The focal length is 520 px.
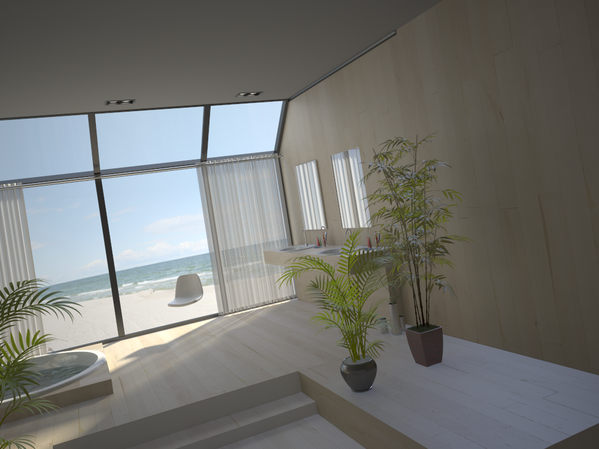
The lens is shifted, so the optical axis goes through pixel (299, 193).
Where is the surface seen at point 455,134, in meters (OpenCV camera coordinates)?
(1.25, -0.47, 4.13)

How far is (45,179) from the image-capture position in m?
6.30

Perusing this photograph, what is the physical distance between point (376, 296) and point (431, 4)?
2.85 metres

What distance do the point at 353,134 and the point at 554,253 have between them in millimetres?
2611

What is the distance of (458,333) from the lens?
443 centimetres

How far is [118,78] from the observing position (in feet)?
15.7

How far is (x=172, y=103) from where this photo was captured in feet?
20.2

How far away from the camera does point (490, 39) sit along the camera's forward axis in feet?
12.1

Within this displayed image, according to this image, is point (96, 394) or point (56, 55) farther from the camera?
point (96, 394)

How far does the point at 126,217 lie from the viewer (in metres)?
16.4

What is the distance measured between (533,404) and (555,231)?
1.10 meters

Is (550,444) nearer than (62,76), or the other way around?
(550,444)

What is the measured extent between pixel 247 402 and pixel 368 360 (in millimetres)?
1108

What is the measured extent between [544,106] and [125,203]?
48.9ft

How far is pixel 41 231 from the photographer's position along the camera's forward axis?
50.3 ft

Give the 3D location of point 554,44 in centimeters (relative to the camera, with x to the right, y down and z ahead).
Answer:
(159, -93, 322)

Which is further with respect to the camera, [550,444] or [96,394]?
[96,394]

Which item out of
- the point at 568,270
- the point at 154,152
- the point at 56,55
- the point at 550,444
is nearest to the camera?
the point at 550,444

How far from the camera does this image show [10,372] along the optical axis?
2.67 meters

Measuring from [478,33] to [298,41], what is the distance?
152 cm

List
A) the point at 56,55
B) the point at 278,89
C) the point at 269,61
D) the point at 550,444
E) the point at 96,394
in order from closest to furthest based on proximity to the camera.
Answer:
the point at 550,444 → the point at 56,55 → the point at 96,394 → the point at 269,61 → the point at 278,89

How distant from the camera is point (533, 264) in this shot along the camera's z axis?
11.8 ft

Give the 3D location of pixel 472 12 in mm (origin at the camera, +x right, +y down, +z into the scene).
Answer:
(1267, -1326, 3795)
